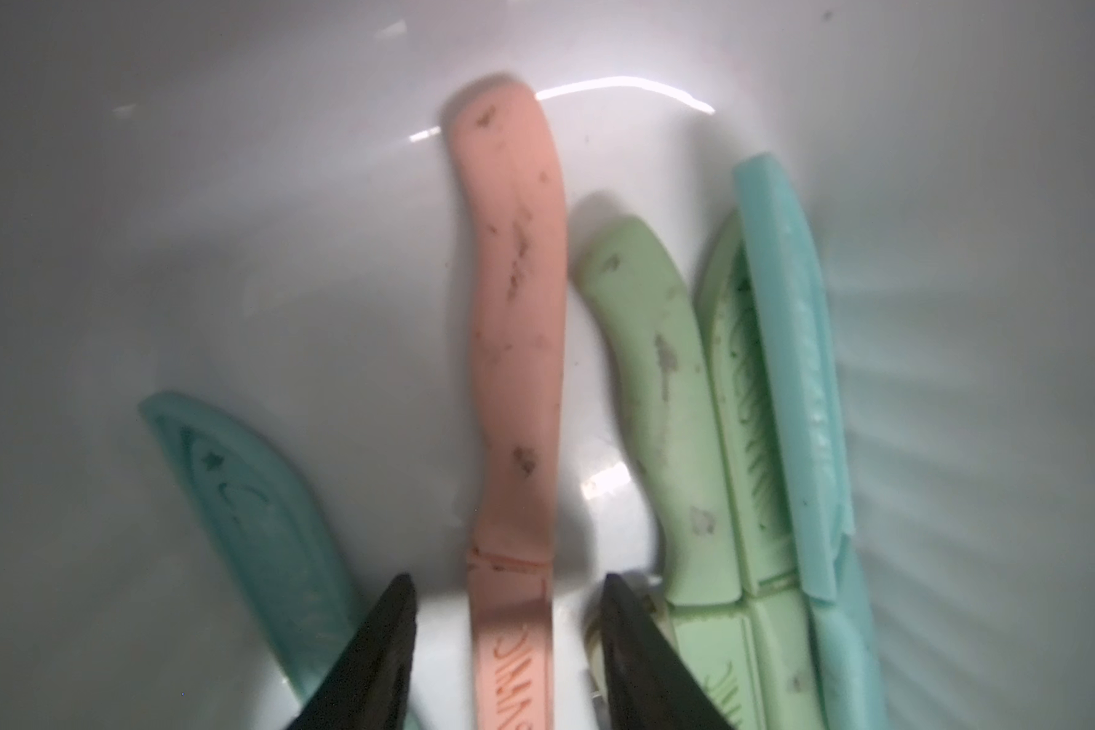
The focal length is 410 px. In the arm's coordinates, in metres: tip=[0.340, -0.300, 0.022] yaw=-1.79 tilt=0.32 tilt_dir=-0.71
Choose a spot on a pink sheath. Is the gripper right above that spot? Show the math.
Pink sheath: at (499, 134)
Spot straight below the gripper: (505, 594)
Offset right in the picture ≈ -0.002 m
Offset up in the picture ≈ 0.089 m
Picture right, in the arm's axes = (cos(yaw), sin(yaw)) = (cos(-1.79), sin(-1.79)) = (-0.217, -0.976)
Picture up, in the arm's axes = (-sin(yaw), cos(yaw)) = (0.976, -0.217)
Move = offset right × picture right + offset up × picture up = -0.002 × (-0.217, -0.976) + 0.089 × (0.976, -0.217) = (0.087, -0.017) m
Target = tip + move = (0.340, -0.300) + (0.087, -0.017) = (0.427, -0.317) m
Length of the move = √(0.087² + (-0.017)²) = 0.089 m
Lined up (within 0.02 m)? 0.089 ≥ 0.02, so no
